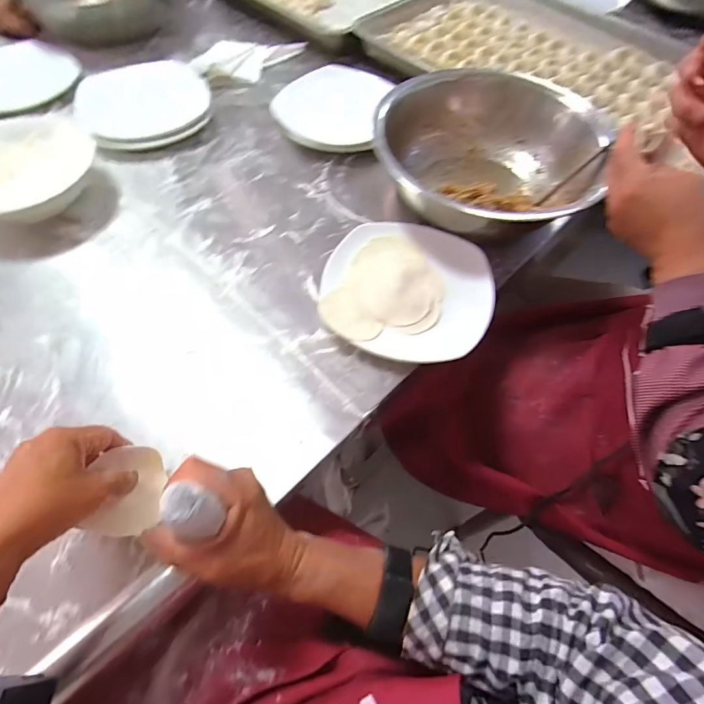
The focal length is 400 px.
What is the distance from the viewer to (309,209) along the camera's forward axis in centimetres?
52.7

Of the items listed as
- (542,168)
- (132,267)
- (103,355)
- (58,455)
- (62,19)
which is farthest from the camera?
(62,19)

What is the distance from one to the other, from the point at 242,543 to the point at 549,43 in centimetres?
91.6

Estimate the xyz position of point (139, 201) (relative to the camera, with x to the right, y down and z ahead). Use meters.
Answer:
(-0.277, -0.196, 0.525)

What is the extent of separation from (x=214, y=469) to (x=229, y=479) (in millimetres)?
12

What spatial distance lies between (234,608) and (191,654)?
0.147 feet

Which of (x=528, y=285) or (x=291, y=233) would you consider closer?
(x=291, y=233)

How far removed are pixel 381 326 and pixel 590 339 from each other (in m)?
0.269

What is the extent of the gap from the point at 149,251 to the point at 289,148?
25.2 cm

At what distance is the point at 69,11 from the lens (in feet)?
2.235

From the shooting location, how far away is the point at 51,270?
45.6 cm

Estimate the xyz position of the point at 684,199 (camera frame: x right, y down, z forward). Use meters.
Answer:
(0.262, -0.120, 0.317)

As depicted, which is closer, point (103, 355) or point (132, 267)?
point (103, 355)

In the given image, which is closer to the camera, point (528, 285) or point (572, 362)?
point (572, 362)

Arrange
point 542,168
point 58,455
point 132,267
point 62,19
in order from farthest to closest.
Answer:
1. point 62,19
2. point 542,168
3. point 132,267
4. point 58,455

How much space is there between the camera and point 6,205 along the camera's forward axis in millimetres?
465

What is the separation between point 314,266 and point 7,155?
41.2 cm

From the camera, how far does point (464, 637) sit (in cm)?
26.5

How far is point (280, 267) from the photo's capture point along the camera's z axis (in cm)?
47.2

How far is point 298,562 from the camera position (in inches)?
10.89

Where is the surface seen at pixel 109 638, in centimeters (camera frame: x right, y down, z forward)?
(-16.7, 19.7, 27.6)

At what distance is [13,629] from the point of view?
29.6cm

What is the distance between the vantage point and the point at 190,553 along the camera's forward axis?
0.248 metres
